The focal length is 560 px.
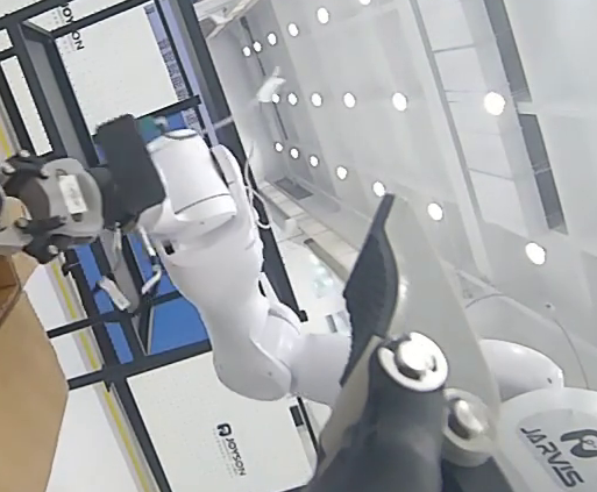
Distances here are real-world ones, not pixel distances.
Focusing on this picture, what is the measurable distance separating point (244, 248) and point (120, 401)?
3.341 metres

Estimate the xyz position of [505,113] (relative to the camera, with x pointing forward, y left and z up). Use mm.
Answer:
(5449, -1745, 1161)

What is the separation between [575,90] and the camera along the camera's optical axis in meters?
4.969

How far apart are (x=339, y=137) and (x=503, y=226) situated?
193.9cm

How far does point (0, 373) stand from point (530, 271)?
6.115 meters

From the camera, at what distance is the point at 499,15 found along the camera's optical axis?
515.4cm

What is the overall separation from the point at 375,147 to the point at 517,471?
641.6cm

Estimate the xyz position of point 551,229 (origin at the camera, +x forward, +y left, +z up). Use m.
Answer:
(5.743, -2.140, 0.170)

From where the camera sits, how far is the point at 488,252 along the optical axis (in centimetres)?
623.5

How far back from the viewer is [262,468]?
3.858 metres

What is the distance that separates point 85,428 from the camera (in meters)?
3.065

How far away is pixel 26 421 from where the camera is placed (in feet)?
1.438

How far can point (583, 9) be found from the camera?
463.2cm

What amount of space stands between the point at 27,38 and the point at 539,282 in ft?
18.799

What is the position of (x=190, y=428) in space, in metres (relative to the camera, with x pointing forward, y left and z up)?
(3.688, 0.677, -1.178)

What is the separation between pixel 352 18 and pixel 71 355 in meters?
4.668

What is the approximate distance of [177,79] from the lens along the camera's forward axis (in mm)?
3197

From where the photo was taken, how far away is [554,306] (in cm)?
601.5
